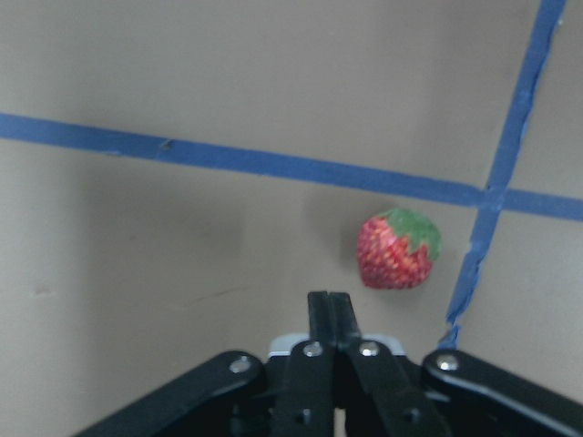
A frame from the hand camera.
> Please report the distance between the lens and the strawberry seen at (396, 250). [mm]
Roughly 165 mm
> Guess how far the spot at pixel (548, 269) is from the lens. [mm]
Roughly 195 mm
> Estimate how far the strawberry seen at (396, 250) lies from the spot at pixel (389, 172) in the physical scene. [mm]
Roughly 34 mm
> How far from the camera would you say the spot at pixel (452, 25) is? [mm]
Roughly 162 mm
